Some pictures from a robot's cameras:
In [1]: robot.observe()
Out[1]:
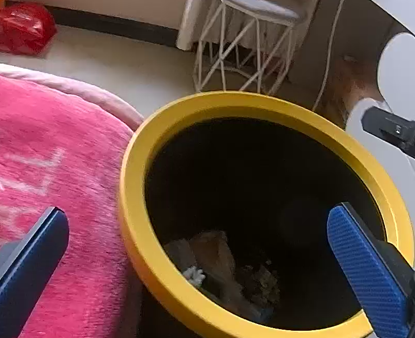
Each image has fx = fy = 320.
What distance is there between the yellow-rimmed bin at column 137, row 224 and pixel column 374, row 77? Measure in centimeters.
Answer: approximately 115.5 centimetres
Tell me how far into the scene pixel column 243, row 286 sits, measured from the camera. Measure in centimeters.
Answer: approximately 40.8 centimetres
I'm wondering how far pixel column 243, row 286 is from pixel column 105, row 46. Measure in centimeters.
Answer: approximately 127.3 centimetres
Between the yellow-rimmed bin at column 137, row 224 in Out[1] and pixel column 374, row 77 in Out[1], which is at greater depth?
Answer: pixel column 374, row 77 in Out[1]
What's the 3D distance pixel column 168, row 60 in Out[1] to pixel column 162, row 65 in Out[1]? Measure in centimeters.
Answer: approximately 6.0 centimetres
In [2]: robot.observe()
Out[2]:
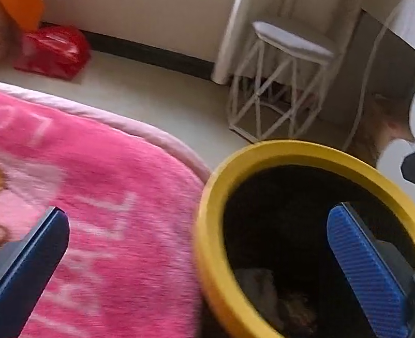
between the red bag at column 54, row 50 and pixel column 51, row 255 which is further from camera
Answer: the red bag at column 54, row 50
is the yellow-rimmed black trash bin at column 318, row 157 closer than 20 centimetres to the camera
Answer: no
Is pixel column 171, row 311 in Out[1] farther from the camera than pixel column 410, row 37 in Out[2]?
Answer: no
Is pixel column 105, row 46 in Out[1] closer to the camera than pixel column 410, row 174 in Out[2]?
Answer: no
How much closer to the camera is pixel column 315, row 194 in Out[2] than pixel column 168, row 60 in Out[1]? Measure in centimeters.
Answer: 99.2 centimetres
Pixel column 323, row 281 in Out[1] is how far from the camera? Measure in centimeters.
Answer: approximately 33.7 centimetres
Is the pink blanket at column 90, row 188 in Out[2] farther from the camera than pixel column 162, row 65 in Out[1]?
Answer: no
